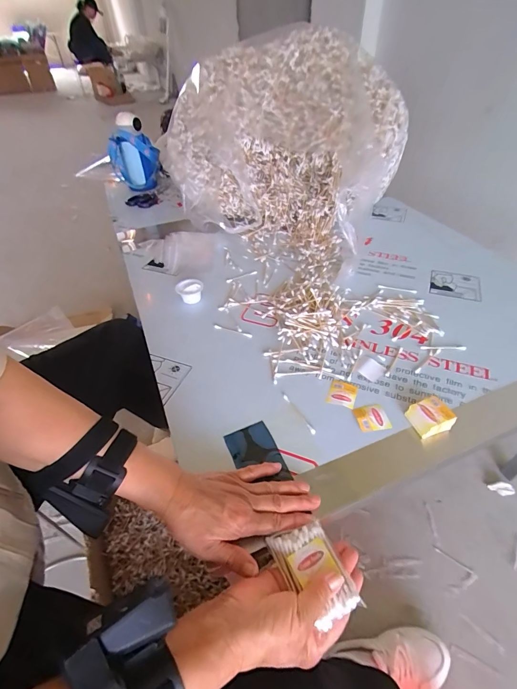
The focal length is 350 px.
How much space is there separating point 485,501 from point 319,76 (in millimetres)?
1071

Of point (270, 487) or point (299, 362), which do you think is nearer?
point (270, 487)

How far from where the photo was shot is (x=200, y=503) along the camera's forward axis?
0.353 metres

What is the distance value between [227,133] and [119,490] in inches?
30.90

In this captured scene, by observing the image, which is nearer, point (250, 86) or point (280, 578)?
point (280, 578)

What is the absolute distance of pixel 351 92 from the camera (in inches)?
29.04

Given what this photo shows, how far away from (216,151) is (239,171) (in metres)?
0.070

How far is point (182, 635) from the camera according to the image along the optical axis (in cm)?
27.5

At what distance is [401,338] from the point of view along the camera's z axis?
1.942ft

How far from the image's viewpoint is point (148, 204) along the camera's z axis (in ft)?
3.428

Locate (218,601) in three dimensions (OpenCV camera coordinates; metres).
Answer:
(-0.035, 0.224, 0.301)

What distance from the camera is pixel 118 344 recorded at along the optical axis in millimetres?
619

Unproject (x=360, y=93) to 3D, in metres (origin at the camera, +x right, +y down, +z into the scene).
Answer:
(0.218, -0.538, 0.739)

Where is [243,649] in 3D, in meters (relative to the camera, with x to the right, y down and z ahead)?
(-0.012, 0.241, 0.273)

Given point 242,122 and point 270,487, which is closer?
point 270,487

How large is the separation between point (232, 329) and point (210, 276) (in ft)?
0.611

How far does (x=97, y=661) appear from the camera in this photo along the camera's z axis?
9.07 inches

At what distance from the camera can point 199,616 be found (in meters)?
0.289

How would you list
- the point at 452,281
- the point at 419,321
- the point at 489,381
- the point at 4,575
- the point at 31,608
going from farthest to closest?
1. the point at 452,281
2. the point at 419,321
3. the point at 489,381
4. the point at 31,608
5. the point at 4,575

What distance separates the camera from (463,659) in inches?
25.02

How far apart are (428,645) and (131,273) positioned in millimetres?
927

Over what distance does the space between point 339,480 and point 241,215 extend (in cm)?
72.0

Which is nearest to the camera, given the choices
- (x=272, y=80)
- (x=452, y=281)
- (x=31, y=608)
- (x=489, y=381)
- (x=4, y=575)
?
(x=4, y=575)
